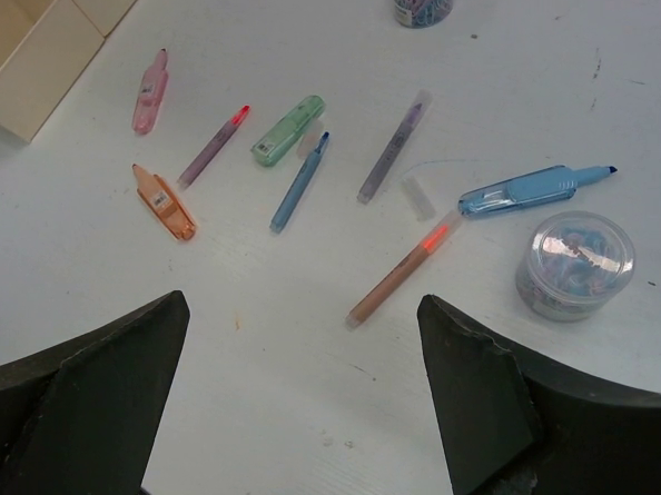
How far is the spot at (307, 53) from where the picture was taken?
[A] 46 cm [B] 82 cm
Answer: A
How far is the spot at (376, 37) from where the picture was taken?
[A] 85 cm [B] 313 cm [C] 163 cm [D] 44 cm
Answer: D
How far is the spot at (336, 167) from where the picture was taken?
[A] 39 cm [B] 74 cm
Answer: A
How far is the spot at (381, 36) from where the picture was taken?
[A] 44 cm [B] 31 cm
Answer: A
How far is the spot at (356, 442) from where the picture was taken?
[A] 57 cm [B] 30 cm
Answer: B
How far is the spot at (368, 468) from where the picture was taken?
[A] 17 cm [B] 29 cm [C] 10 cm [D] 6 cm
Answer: B
